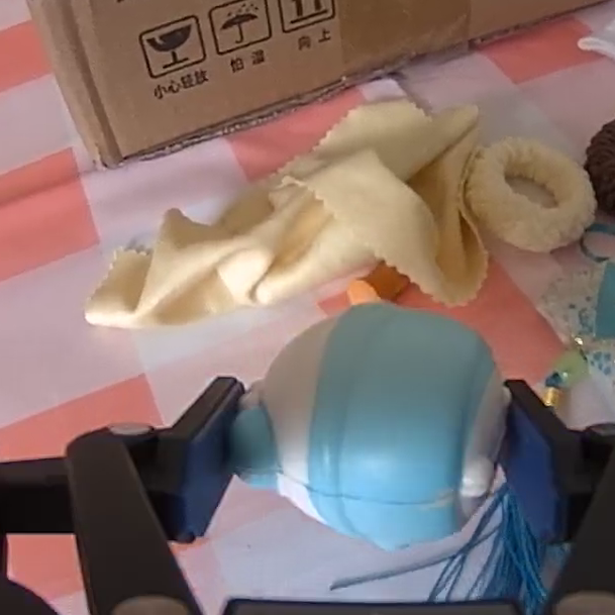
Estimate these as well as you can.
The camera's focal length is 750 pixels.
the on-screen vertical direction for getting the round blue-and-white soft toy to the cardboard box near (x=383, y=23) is up
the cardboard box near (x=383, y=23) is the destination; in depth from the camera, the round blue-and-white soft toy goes farther
